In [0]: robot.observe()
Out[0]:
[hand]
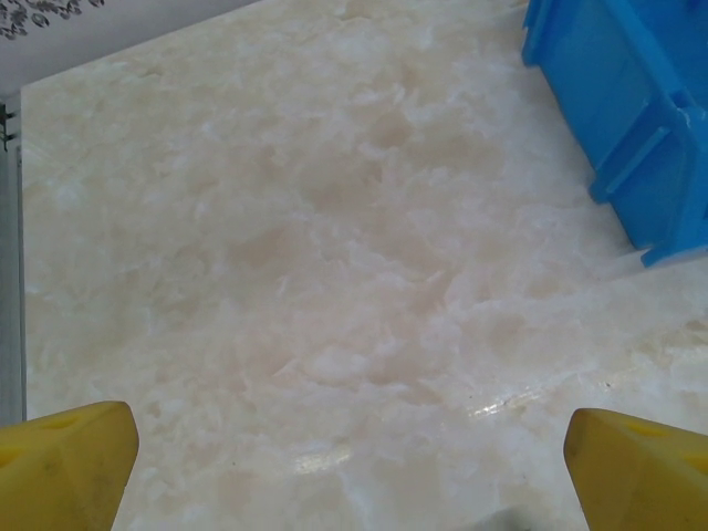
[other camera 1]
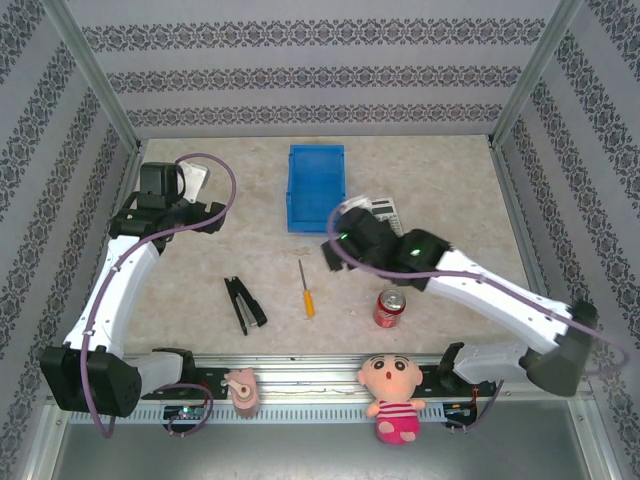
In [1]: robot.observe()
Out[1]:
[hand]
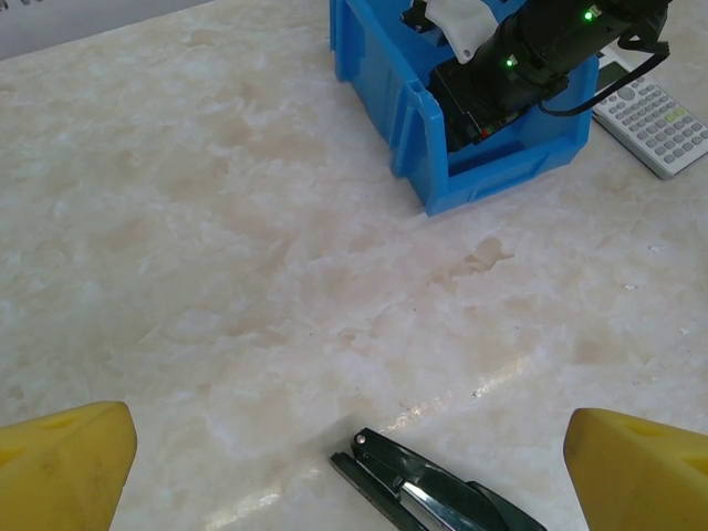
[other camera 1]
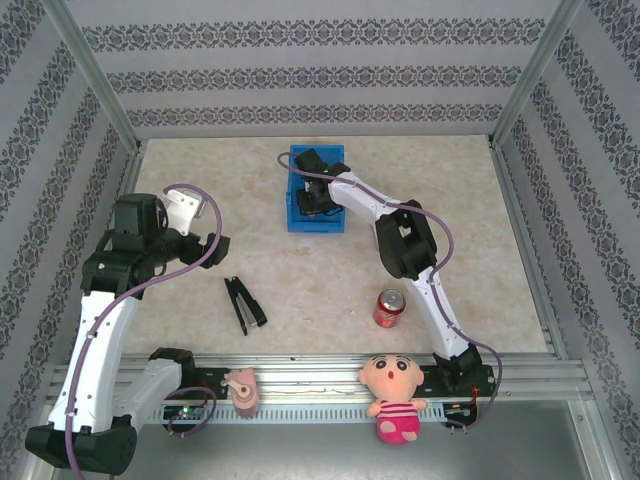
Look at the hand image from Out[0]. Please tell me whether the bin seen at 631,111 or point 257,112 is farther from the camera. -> Point 257,112.
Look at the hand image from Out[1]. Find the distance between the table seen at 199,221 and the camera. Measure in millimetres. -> Approx. 404 mm.
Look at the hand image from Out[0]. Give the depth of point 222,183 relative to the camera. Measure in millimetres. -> Approx. 386 mm.
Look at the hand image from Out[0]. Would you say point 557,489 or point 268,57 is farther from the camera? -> Point 268,57.
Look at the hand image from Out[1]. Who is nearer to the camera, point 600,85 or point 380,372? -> Point 380,372.
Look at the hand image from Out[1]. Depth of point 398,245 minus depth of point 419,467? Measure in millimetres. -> Approx. 95 mm.
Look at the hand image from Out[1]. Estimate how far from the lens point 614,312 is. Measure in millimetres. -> Approx. 377 mm.
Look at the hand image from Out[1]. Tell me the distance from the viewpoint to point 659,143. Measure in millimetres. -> Approx. 432 mm.
